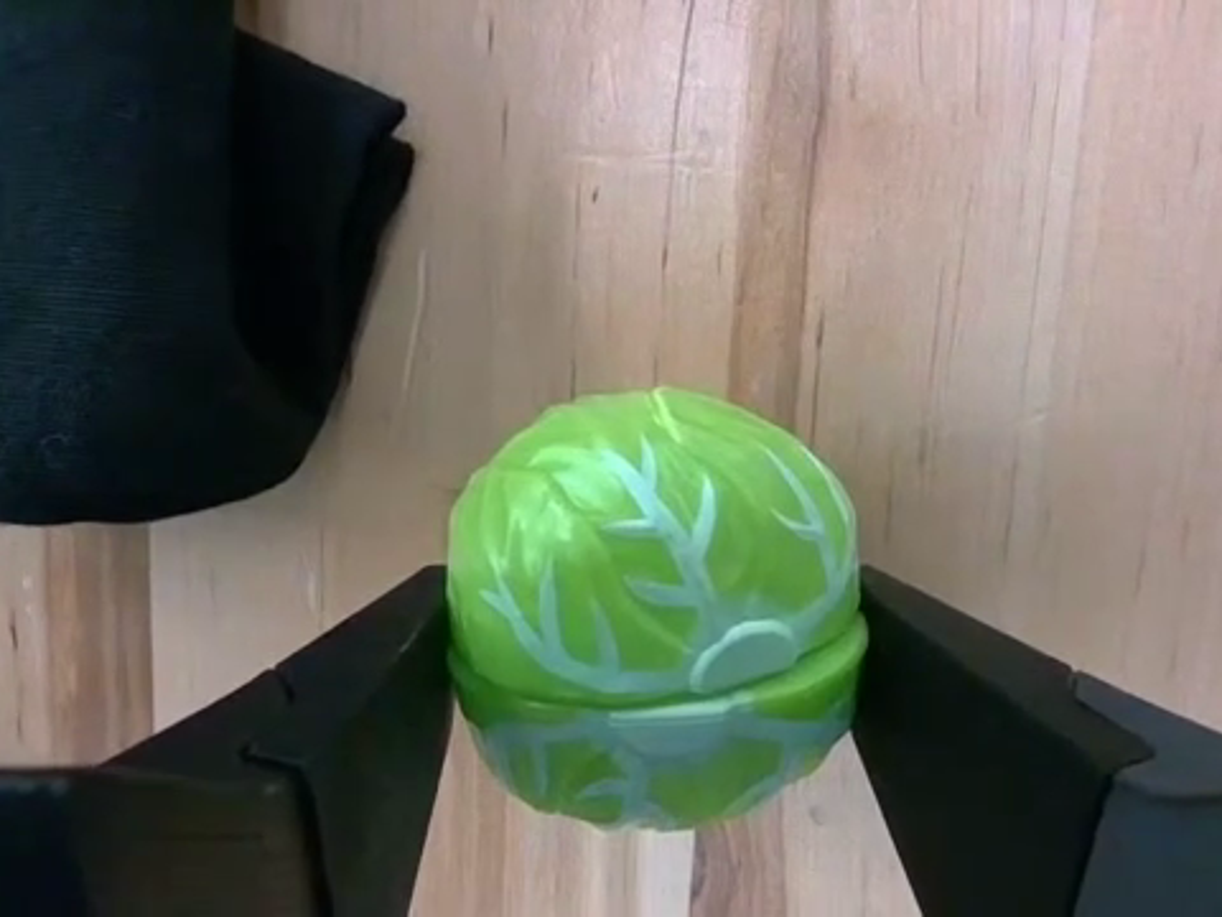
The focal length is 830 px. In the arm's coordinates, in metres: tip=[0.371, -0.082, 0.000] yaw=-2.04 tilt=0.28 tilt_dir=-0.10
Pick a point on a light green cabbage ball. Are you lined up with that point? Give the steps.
Light green cabbage ball: pixel (653, 607)
Spot straight below the gripper: (661, 610)
Gap right in the image ≈ 0.000 m
Gap up in the image ≈ 0.009 m
Image right, in the arm's axes = (cos(yaw), sin(yaw)) = (cos(-2.04), sin(-2.04)) = (-0.452, -0.892)
Image up, in the arm's axes = (-sin(yaw), cos(yaw)) = (0.892, -0.452)
Move = gap right × image right + gap up × image up = 0.000 × (-0.452, -0.892) + 0.009 × (0.892, -0.452) = (0.008, -0.004) m
New position = tip + move = (0.371, -0.082) + (0.008, -0.004) = (0.379, -0.086) m
Distance to move = √(0.008² + (-0.004)²) = 0.009 m
Lined up (within 0.02 m)? 0.009 < 0.02, so yes
